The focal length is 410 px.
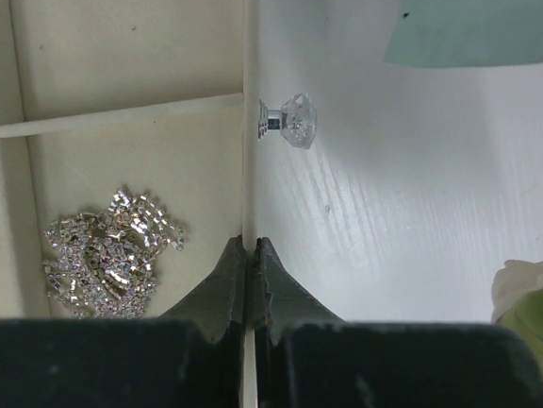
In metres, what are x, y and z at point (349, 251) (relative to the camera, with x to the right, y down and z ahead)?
(0.043, 0.027, 0.230)

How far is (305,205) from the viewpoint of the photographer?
223mm

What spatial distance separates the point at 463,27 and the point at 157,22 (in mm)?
152

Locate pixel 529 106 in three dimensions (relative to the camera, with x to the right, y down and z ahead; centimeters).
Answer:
(13.2, -5.0, 21.3)

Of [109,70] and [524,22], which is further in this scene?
[524,22]

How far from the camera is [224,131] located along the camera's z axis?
0.14 meters

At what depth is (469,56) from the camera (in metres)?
0.21

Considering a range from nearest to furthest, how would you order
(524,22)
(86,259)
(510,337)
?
(510,337) < (86,259) < (524,22)

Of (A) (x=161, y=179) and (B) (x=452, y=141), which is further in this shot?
(B) (x=452, y=141)

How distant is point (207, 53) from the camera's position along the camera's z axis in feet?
0.43

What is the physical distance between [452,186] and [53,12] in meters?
0.20

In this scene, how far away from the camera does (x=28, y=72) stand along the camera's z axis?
133 millimetres

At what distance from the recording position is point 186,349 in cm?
3.4

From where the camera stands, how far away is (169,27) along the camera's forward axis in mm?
128

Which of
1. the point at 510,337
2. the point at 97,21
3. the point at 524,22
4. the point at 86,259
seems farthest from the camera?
the point at 524,22

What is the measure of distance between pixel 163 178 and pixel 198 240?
0.03 m

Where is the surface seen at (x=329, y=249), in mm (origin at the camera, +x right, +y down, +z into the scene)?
(32, 25, 230)

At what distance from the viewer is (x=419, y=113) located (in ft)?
0.70

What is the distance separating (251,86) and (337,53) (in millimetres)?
106

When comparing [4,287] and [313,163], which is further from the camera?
[313,163]

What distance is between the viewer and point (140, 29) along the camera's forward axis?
5.05 inches

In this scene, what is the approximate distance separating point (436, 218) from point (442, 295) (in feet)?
0.15

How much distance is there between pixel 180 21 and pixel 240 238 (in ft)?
0.24
